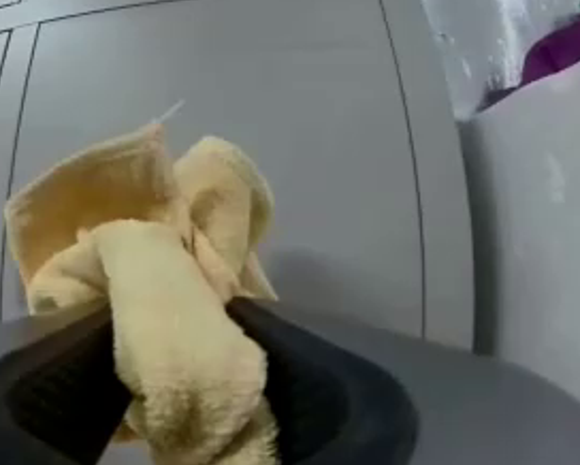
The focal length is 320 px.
Operator: Quick one: pixel <92, 118> nearer the lens than the cloth at <160, 303>?
Robot: no
Operator: Now determine: pixel <216, 88> or pixel <267, 365>, which is farther from the camera? Reply in plain English.
Robot: Pixel <216, 88> is farther.
Operator: How far away from the viewer does pixel <436, 30> sit? Reply in plain English.
Robot: Somewhere near 24.6 cm.
Operator: Pixel <210, 410> is how far from the camera? Reply in plain English.
Robot: 8.0 cm.
Operator: Pick the nearer of pixel <274, 133> and pixel <84, 344>. Reply in plain English.
Robot: Looks like pixel <84, 344>.
Operator: what is distance between pixel <84, 344> and pixel <210, 410>
Reply in plain English.
Robot: Estimated: 3.5 cm.
Operator: Find the distance between the cloth at <160, 303> and pixel <216, 88>. Reply in plain English.
Robot: Just about 14.0 cm.
